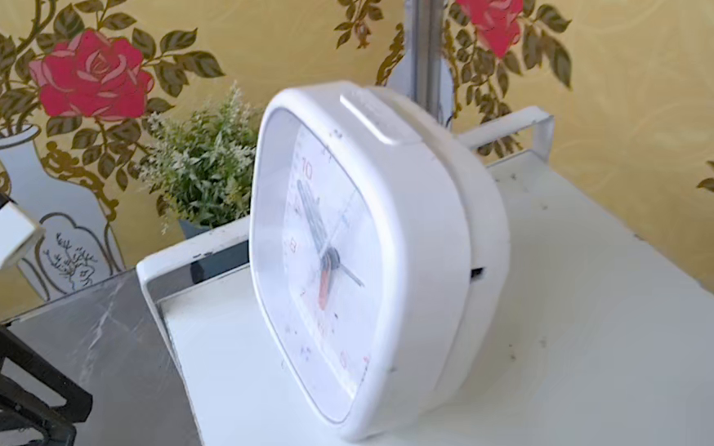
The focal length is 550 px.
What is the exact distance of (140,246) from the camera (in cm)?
77.4

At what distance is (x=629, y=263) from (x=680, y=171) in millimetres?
358

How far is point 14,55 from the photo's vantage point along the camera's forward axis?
1.857 ft

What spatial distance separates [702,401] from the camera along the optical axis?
19.6cm

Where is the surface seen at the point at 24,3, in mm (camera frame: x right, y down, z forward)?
(-346, -212, 546)

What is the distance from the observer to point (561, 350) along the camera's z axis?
212 millimetres

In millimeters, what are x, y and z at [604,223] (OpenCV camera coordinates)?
(108, 1, 257)

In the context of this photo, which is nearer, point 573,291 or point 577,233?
point 573,291

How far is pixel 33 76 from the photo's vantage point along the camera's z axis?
1.926ft

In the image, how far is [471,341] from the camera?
15.4 cm

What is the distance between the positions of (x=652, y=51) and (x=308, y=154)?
0.462 meters

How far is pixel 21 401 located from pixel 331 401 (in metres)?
0.173

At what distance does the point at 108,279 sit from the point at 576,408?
26.06 inches

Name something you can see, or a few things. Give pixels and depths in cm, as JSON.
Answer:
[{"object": "white rounded-square alarm clock", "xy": [379, 256], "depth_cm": 13.2}]

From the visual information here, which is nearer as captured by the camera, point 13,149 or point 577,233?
point 577,233

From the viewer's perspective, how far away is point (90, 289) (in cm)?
70.4

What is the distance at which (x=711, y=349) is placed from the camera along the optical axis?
0.210 meters

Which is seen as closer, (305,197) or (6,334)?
(305,197)
